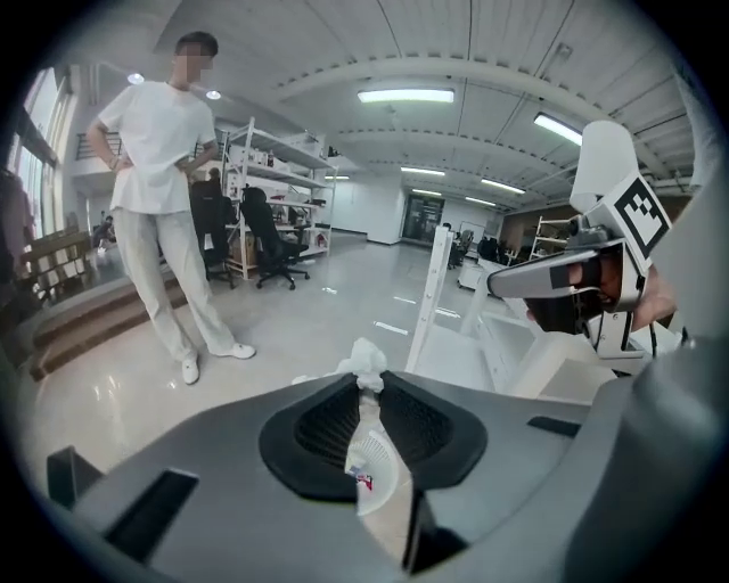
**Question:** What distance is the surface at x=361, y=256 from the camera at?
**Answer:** Maybe 404.5 centimeters.

